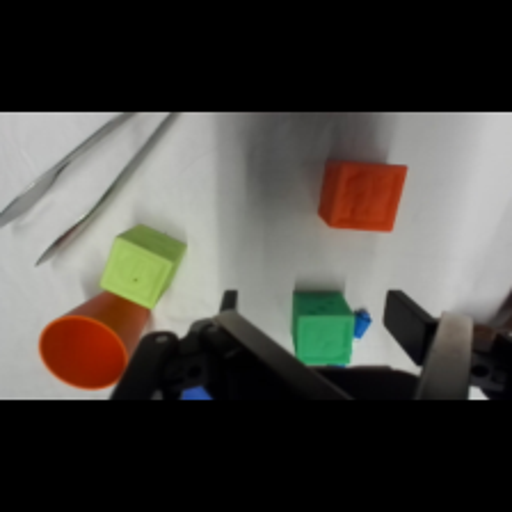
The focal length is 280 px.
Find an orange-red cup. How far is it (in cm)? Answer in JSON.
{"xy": [92, 348], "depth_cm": 28.8}
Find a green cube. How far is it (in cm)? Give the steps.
Position in the image: (142, 264)
Opposite edges: (112, 252), (171, 278)
Size in pixels = sqrt((171 - 112)^2 + (278 - 252)^2) = 64 px
Actual size ≈ 5.6 cm
Depth = focal length * actual size / size in pixels = 280 * 5.6 / 64 = 24.5 cm
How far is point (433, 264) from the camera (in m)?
0.297
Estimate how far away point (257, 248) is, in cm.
29.4
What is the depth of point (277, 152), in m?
0.264
